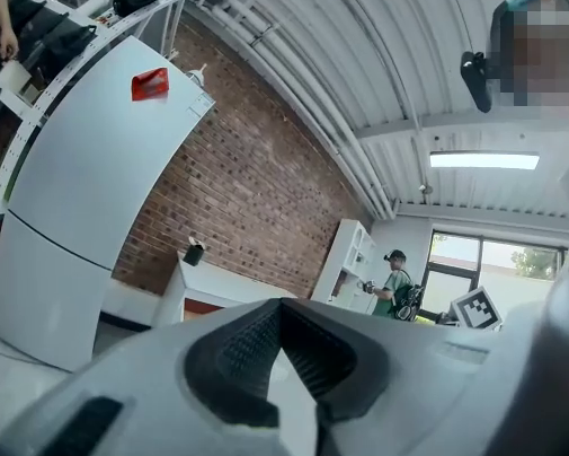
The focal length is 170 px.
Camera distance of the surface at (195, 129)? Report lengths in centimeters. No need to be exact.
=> About 110 centimeters.
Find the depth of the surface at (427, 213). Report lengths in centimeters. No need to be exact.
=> The camera is 260 centimeters from the surface at (427, 213).
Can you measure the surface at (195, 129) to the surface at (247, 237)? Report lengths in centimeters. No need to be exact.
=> Somewhere around 103 centimeters.
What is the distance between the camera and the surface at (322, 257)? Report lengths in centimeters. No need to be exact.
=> The surface at (322, 257) sits about 236 centimeters away.
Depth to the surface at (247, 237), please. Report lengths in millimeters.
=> The camera is 1554 millimeters from the surface at (247, 237).
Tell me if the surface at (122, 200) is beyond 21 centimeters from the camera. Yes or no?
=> yes
